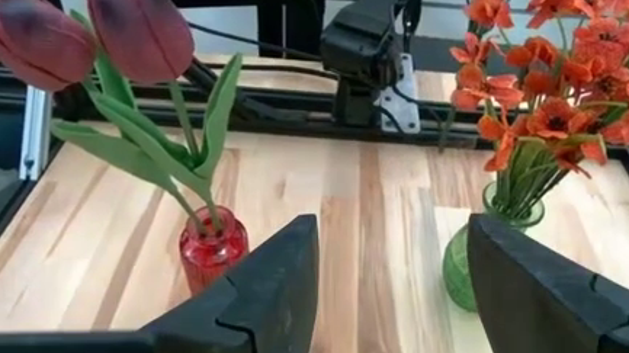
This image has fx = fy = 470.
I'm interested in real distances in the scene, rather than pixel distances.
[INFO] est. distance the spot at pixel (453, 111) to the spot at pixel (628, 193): 9.6 inches
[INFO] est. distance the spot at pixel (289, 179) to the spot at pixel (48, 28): 15.9 inches
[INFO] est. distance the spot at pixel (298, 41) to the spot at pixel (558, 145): 28.0 inches
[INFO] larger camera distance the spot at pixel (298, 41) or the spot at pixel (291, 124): the spot at pixel (298, 41)
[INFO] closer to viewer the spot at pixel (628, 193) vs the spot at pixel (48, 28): the spot at pixel (48, 28)
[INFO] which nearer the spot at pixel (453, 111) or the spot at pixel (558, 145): the spot at pixel (558, 145)
